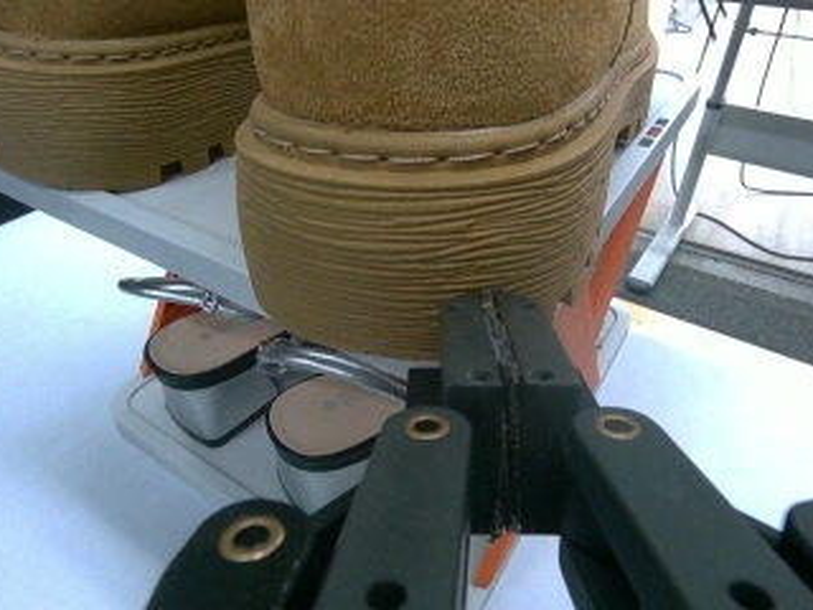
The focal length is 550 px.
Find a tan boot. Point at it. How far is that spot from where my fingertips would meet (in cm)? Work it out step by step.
Where the fingertips would meet: pixel (482, 336), depth ≈ 11.2 cm
Tan boot: pixel (445, 110), depth ≈ 11.1 cm
Ahead = object depth − fingertip depth = 11.1 − 11.2 = -0.1 cm
Right of the fingertips ≈ -0.7 cm
Down from the fingertips ≈ -4.5 cm
Straight-line distance = √(ahead² + right² + down²) = √((-0.1)² + (-0.7)² + (-4.5)²) = 4.6 cm
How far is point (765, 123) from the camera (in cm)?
140.1
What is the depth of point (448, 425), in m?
0.07
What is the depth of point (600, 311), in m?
0.23
